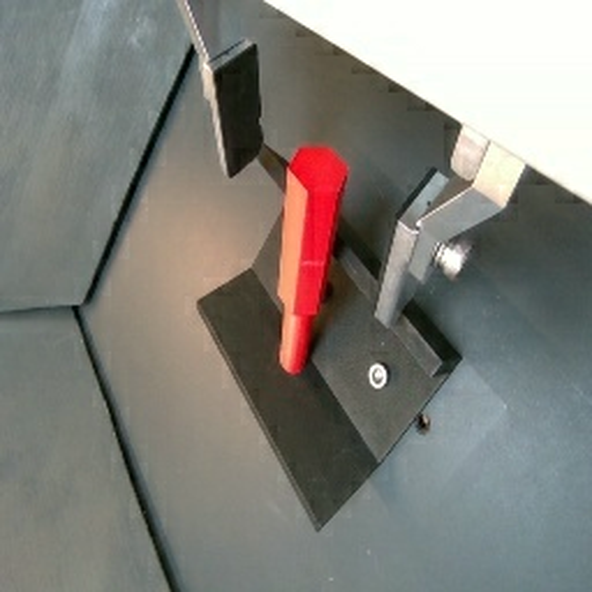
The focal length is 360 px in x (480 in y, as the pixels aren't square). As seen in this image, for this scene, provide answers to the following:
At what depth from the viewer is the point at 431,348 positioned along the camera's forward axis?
0.14 meters

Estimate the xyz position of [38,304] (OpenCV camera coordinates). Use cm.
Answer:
(-24.9, 0.6, 35.5)

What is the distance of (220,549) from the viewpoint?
0.25 meters

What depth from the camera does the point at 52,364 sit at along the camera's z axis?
0.34m

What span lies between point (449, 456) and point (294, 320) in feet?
0.29

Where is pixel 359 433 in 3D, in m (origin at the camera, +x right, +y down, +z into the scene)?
(0.037, 0.055, 0.192)

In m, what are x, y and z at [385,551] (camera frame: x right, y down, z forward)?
(0.050, 0.101, 0.187)

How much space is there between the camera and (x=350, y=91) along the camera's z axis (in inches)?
8.48

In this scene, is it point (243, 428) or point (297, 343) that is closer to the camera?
point (297, 343)

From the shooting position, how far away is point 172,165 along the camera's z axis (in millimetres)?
304

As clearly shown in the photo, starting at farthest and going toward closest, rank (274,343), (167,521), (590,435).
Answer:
(167,521) → (274,343) → (590,435)

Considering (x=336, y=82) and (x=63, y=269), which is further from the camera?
(x=63, y=269)

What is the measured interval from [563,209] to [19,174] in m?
0.39

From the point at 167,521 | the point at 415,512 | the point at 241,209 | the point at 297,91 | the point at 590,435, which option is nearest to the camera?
the point at 590,435

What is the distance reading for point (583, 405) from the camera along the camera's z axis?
147 mm

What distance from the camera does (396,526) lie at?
185 mm

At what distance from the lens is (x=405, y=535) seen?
0.18m

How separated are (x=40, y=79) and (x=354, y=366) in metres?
0.30

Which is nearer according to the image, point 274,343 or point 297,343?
point 297,343

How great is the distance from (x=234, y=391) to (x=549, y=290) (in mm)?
186

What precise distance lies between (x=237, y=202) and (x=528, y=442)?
0.20 meters

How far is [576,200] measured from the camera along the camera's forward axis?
0.15 m

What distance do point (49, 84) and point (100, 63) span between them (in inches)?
1.77
